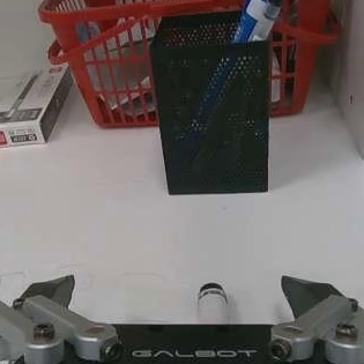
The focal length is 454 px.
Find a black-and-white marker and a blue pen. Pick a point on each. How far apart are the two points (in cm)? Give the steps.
Black-and-white marker: at (212, 302), depth ≈ 23.2 cm
Blue pen: at (258, 7), depth ≈ 25.8 cm
Gap across the image ≈ 16.4 cm
Depth gap = 25.8 - 23.2 = 2.6 cm
Straight-line distance = sqrt(gap across the image^2 + depth gap^2) = sqrt(16.4^2 + 2.6^2) = 16.6 cm
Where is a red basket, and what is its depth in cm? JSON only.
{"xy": [197, 7], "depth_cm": 32.8}
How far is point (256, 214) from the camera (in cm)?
30.3
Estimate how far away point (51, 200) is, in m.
0.349
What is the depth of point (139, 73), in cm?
38.3
